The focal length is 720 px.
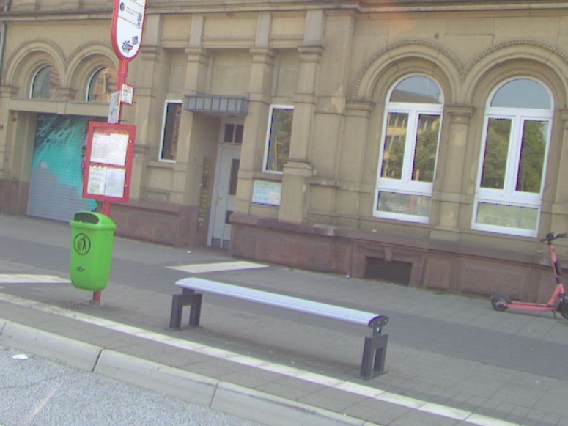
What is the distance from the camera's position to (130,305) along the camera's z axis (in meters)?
7.61

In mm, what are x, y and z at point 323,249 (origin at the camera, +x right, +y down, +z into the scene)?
(690, 635, 13272)

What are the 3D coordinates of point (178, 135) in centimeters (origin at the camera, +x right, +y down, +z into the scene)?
(-237, -168, 1602)

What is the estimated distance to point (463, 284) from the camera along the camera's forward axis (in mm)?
12520

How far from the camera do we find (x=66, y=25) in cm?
1669

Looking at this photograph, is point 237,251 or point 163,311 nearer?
point 163,311

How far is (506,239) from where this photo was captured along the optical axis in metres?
12.6

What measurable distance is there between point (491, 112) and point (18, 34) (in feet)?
37.1

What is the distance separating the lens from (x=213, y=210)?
15662mm

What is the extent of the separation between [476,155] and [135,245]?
6529mm

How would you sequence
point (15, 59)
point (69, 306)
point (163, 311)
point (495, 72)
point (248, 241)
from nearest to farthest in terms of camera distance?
point (69, 306)
point (163, 311)
point (495, 72)
point (248, 241)
point (15, 59)

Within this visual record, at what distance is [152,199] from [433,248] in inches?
231

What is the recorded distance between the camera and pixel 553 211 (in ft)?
40.2

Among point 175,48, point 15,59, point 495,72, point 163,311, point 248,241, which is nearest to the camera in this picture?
point 163,311

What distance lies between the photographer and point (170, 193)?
14867mm

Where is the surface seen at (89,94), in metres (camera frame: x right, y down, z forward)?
(-4.68, -2.74, 16.98)

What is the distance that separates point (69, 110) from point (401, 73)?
7.81m

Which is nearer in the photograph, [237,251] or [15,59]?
[237,251]

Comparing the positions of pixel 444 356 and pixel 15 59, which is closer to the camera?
pixel 444 356

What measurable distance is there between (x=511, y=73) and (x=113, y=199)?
827 cm

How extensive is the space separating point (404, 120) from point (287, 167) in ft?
14.0

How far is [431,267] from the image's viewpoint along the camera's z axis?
12.7 m

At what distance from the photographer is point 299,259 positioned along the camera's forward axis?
44.1ft
